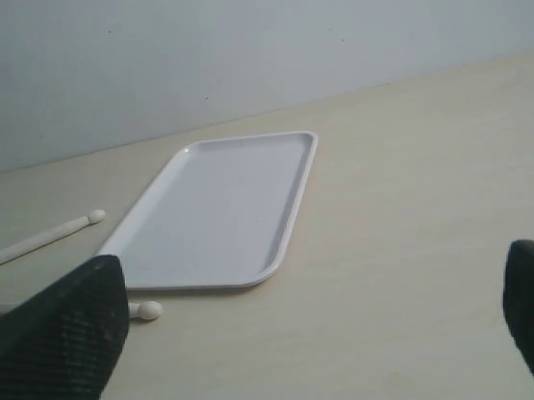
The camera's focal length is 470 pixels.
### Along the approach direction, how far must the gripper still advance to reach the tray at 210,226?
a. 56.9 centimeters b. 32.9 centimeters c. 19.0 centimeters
b

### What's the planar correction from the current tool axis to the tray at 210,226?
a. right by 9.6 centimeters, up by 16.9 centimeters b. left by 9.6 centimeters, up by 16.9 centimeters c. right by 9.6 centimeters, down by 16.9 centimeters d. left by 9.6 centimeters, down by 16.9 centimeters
d

